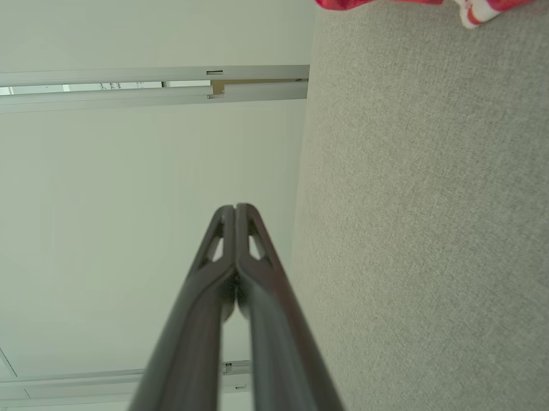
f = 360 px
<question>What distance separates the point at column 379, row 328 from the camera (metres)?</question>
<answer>About 0.302 m.</answer>
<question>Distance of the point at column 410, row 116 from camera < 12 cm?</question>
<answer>no</answer>
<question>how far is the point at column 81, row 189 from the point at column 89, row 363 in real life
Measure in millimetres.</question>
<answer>They're about 595 mm apart.</answer>
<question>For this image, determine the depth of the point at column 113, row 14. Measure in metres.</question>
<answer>Somewhere near 0.565 m.</answer>
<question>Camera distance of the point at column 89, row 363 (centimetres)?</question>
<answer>100.6 cm.</answer>
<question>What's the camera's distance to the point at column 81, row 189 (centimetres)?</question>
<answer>It's 71.9 cm away.</answer>
